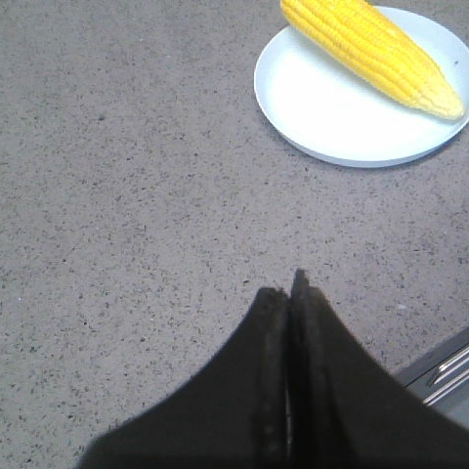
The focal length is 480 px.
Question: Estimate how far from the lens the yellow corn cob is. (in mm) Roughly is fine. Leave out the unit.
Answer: 376

